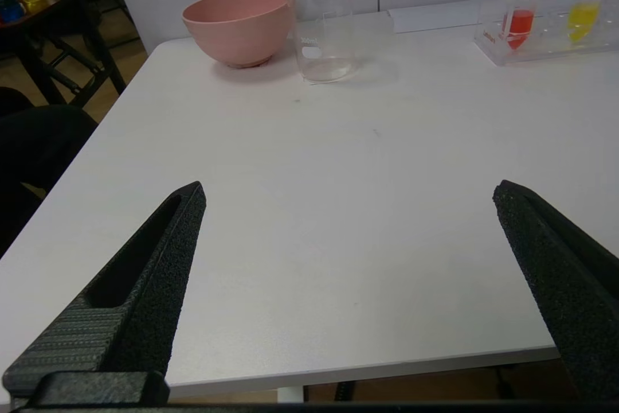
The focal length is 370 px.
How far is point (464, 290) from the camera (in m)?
0.237
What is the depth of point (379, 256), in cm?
26.3
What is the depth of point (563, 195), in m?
0.284
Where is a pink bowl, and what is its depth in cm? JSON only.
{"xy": [239, 27], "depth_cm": 44.3}
